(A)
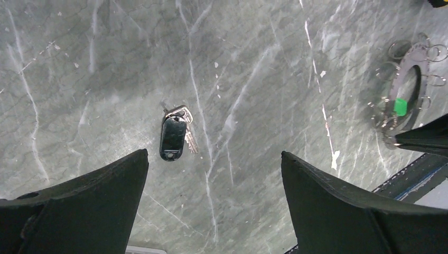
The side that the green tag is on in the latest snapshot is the right.
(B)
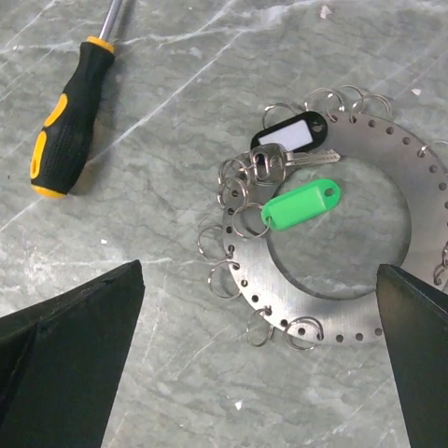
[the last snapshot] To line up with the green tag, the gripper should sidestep right.
